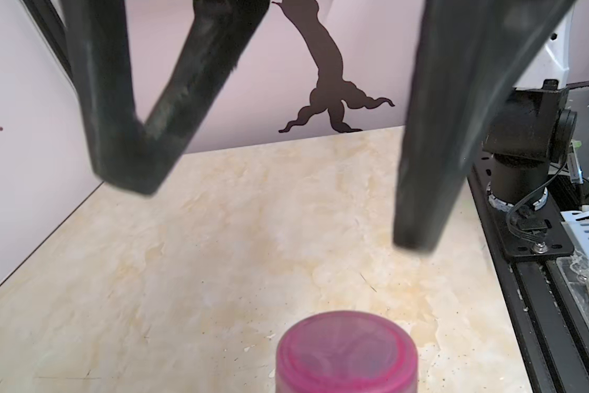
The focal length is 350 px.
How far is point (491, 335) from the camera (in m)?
0.336
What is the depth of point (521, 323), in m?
0.341
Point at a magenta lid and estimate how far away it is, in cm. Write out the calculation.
Position in the image: (347, 361)
Endpoints: (276, 378), (416, 382)
Size in pixels = sqrt((416 - 276)^2 + (382 - 378)^2) = 140 px
Actual size: about 3.1 cm
Depth = focal length * actual size / size in pixels = 350 * 3.1 / 140 = 7.8 cm
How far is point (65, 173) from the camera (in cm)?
69.3
